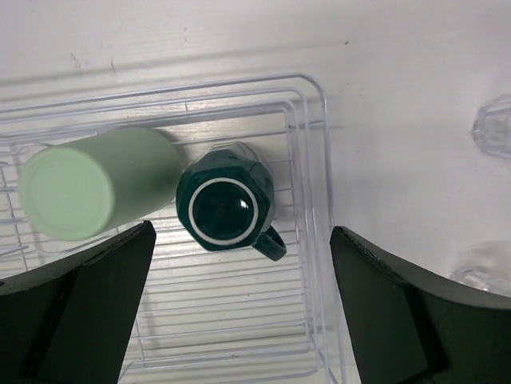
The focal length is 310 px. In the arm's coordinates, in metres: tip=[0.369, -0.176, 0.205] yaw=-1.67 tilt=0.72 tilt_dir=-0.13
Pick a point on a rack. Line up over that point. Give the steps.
Rack: at (314, 240)
Spot straight below the gripper: (244, 206)
Gap right in the image ~ 0.077 m
Gap up in the image ~ -0.066 m
Image right, in the arm's axes = (cos(yaw), sin(yaw)) = (cos(-1.67), sin(-1.67)) = (-0.099, -0.995)
Image up, in the arm's axes = (-sin(yaw), cos(yaw)) = (0.995, -0.099)
Move = gap right * image right + gap up * image up = 0.077 * (-0.099, -0.995) + (-0.066) * (0.995, -0.099) = (-0.073, -0.070) m
Goal = tip + move = (0.369, -0.176) + (-0.073, -0.070) = (0.296, -0.246) m
Distance to move = sqrt((-0.073)**2 + (-0.070)**2) = 0.101 m
Lined up before moving (within 0.02 m)? 0.101 >= 0.02, so no
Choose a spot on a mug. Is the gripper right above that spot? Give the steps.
Mug: at (229, 206)
Spot straight below the gripper: (244, 206)
Gap right in the image ~ -0.009 m
Gap up in the image ~ 0.000 m
Image right, in the arm's axes = (cos(yaw), sin(yaw)) = (cos(-1.67), sin(-1.67)) = (-0.099, -0.995)
Image up, in the arm's axes = (-sin(yaw), cos(yaw)) = (0.995, -0.099)
Move = gap right * image right + gap up * image up = -0.009 * (-0.099, -0.995) + 0.000 * (0.995, -0.099) = (0.001, 0.009) m
Goal = tip + move = (0.369, -0.176) + (0.001, 0.009) = (0.370, -0.167) m
Distance to move = sqrt(0.001**2 + 0.009**2) = 0.009 m
Lined up (within 0.02 m)? 0.009 < 0.02, so yes
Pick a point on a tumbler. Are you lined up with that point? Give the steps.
Tumbler: at (96, 183)
Spot straight below the gripper: (244, 206)
Gap right in the image ~ -0.089 m
Gap up in the image ~ 0.017 m
Image right, in the arm's axes = (cos(yaw), sin(yaw)) = (cos(-1.67), sin(-1.67)) = (-0.099, -0.995)
Image up, in the arm's axes = (-sin(yaw), cos(yaw)) = (0.995, -0.099)
Move = gap right * image right + gap up * image up = -0.089 * (-0.099, -0.995) + 0.017 * (0.995, -0.099) = (0.026, 0.087) m
Goal = tip + move = (0.369, -0.176) + (0.026, 0.087) = (0.395, -0.089) m
Distance to move = sqrt(0.026**2 + 0.087**2) = 0.091 m
Lined up (within 0.02 m)? 0.091 >= 0.02, so no
